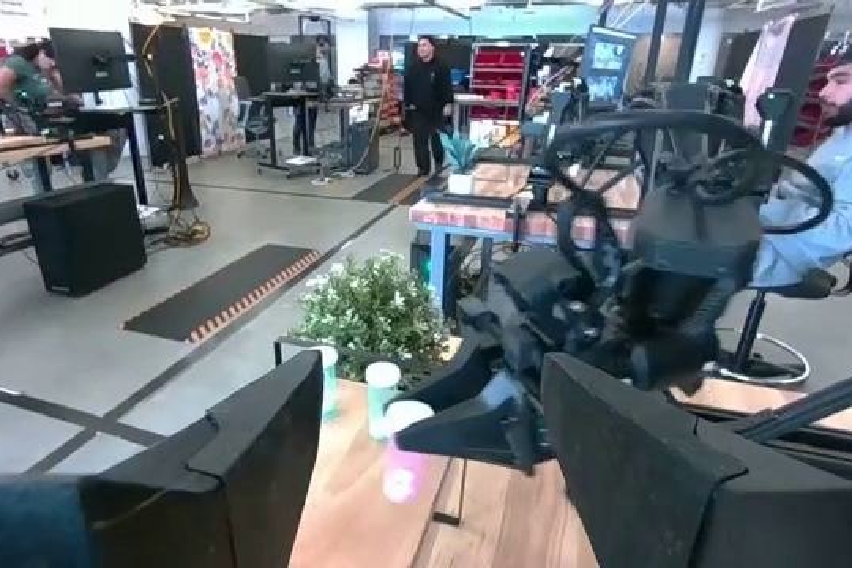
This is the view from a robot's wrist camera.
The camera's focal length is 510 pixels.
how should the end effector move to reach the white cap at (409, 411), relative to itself Left 0.1 in, down 4.9 in and forward 7.0 in.
